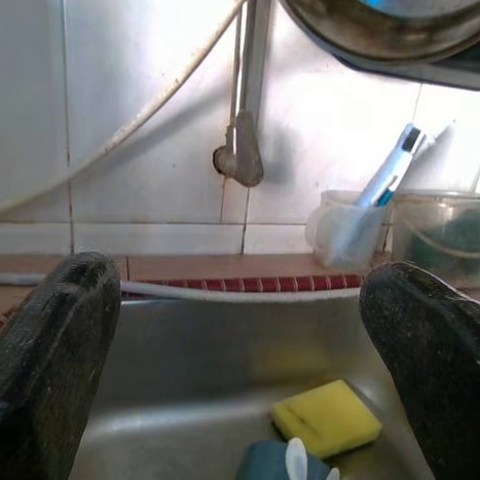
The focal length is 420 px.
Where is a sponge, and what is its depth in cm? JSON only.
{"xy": [327, 416], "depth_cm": 42.2}
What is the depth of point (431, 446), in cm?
7.5
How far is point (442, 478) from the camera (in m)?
0.07
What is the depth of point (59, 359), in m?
0.07
